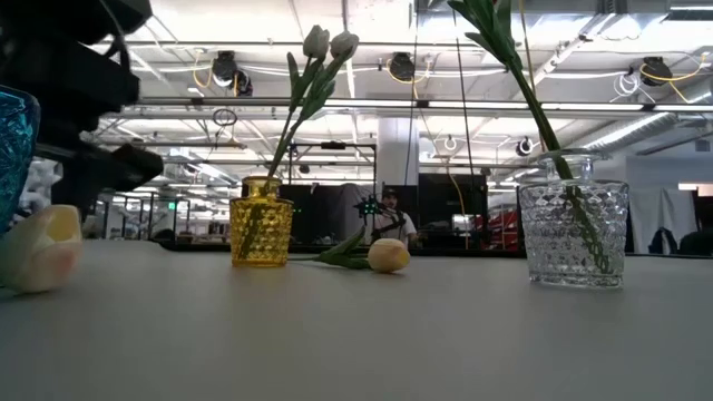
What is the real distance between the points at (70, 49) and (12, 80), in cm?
5.0
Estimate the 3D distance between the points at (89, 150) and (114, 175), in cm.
3.0
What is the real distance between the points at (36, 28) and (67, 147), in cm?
9.2
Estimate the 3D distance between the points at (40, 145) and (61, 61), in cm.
7.9
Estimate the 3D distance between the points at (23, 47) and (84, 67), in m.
0.067
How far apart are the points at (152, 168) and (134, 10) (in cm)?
12.5
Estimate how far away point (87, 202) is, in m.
0.277
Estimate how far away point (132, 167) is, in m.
0.333
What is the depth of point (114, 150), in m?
0.315
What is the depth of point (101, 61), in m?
0.249
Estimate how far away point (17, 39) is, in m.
0.268
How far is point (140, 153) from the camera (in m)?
0.316
